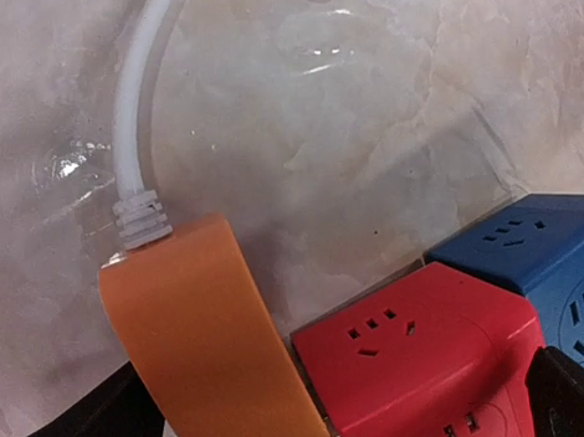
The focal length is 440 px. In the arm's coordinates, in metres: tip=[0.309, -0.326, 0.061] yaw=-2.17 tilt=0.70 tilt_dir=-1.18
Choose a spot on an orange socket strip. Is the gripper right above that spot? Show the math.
Orange socket strip: pixel (193, 324)
Spot straight below the gripper: (290, 338)
Offset right in the picture ≈ -0.034 m
Offset up in the picture ≈ 0.018 m
Picture right, in the arm's axes = (cos(yaw), sin(yaw)) = (cos(-2.17), sin(-2.17)) = (-0.564, -0.826)
Picture up, in the arm's axes = (-sin(yaw), cos(yaw)) = (0.826, -0.564)
Move = offset right × picture right + offset up × picture up = -0.034 × (-0.564, -0.826) + 0.018 × (0.826, -0.564) = (0.034, 0.018) m
New position = tip + move = (0.309, -0.326) + (0.034, 0.018) = (0.343, -0.308) m
Length of the move = √(0.034² + 0.018²) = 0.038 m
Lined up (within 0.02 m)? 0.038 ≥ 0.02, so no
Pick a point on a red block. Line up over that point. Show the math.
Red block: pixel (416, 368)
Spot straight below the gripper: (290, 338)
Offset right in the picture ≈ 0.019 m
Offset up in the picture ≈ 0.001 m
Picture right, in the arm's axes = (cos(yaw), sin(yaw)) = (cos(-2.17), sin(-2.17)) = (-0.564, -0.826)
Picture up, in the arm's axes = (-sin(yaw), cos(yaw)) = (0.826, -0.564)
Move = offset right × picture right + offset up × picture up = 0.019 × (-0.564, -0.826) + 0.001 × (0.826, -0.564) = (-0.010, -0.016) m
New position = tip + move = (0.309, -0.326) + (-0.010, -0.016) = (0.299, -0.342) m
Length of the move = √((-0.010)² + (-0.016)²) = 0.019 m
Already lined up (within 0.02 m)? 0.019 < 0.02, so yes
